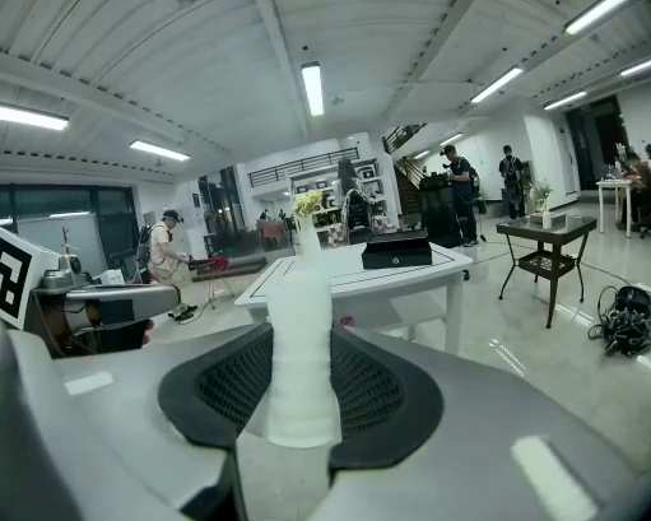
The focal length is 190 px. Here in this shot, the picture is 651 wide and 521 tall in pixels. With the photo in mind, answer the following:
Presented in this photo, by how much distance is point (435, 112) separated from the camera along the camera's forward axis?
351.2cm

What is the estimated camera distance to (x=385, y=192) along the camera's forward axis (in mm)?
3915

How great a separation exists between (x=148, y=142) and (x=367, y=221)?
3208 mm

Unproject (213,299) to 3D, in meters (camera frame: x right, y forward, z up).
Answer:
(-1.863, 2.918, -0.707)

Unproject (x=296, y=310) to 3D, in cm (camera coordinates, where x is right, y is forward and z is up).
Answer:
(-1.5, 10.0, -2.6)

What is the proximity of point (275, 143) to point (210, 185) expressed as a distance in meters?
1.99

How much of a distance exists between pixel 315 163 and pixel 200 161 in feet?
9.24

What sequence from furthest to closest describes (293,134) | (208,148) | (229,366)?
(293,134) → (208,148) → (229,366)

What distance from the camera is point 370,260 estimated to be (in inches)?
27.06

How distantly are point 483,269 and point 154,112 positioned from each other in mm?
4773

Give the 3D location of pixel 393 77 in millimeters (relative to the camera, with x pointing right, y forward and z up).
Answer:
(1173, 2207, 2861)

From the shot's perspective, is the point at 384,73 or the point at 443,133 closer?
the point at 384,73

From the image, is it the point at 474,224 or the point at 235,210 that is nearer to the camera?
the point at 474,224

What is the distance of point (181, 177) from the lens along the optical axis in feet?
13.31

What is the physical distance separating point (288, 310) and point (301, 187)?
408.8cm

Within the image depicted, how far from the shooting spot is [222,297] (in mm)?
2994

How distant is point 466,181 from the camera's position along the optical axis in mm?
2503

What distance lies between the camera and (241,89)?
1.85m

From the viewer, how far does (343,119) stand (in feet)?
11.71

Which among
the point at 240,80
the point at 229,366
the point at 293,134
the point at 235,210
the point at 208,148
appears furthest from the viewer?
the point at 235,210

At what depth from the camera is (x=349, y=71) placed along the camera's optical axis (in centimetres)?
198.2

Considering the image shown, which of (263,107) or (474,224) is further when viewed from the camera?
(474,224)

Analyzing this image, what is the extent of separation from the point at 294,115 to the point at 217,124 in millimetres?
1446
